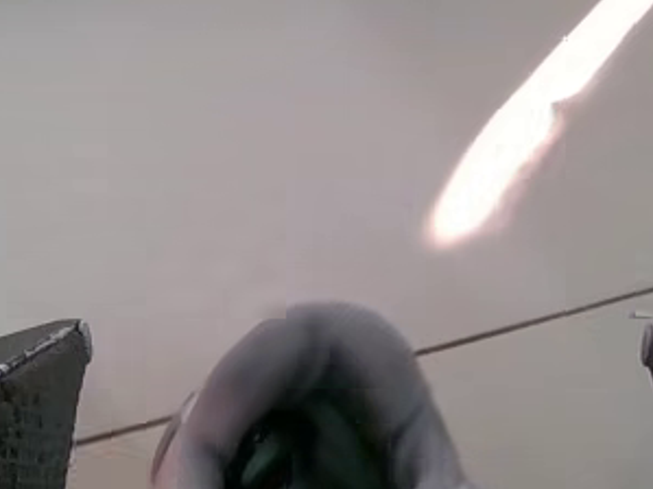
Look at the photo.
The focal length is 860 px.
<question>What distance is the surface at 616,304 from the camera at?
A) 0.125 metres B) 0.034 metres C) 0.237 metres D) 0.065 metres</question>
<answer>C</answer>
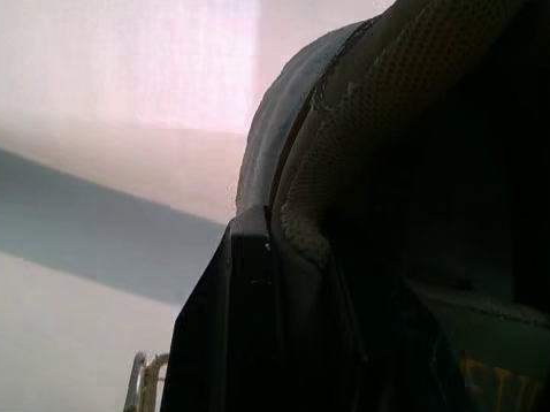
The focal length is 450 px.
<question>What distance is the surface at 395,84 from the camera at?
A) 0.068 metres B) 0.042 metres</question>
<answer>A</answer>
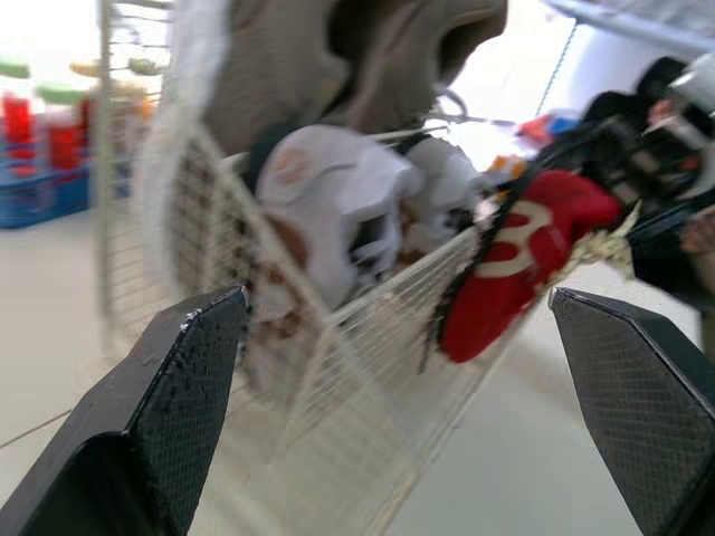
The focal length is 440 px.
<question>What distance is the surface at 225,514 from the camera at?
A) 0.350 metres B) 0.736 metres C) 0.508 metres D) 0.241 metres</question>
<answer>D</answer>
